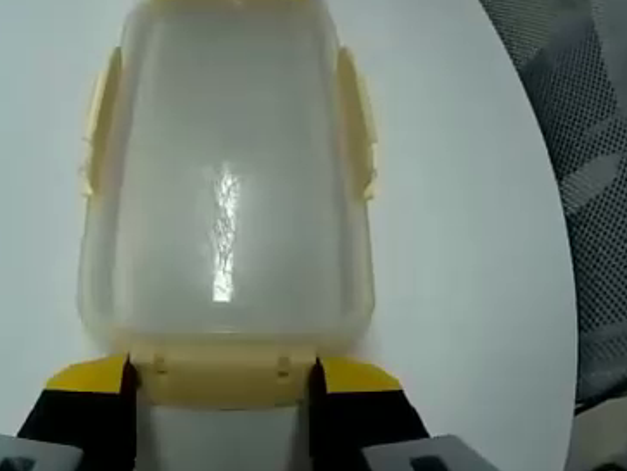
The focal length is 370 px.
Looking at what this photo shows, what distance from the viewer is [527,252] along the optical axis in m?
0.168

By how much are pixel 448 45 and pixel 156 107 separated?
176 millimetres

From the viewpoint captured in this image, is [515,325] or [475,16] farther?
[475,16]

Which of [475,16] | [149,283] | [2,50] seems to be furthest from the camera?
[475,16]

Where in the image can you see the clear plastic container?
(227,185)

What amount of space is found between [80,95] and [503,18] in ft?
1.043

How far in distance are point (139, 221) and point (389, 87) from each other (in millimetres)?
137

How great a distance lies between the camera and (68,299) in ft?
0.394

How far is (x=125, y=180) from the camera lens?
0.409ft

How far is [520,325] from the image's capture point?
15.7 centimetres

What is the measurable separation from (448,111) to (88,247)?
183mm

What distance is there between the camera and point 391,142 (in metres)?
0.166

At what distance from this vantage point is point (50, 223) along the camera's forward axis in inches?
4.94

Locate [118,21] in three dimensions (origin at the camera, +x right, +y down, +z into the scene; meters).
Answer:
(-0.105, -0.119, 0.157)

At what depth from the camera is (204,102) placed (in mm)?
139

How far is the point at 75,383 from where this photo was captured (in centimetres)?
7.8

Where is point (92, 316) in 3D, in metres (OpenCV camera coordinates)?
(-0.079, 0.033, 0.115)

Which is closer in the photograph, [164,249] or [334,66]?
[164,249]
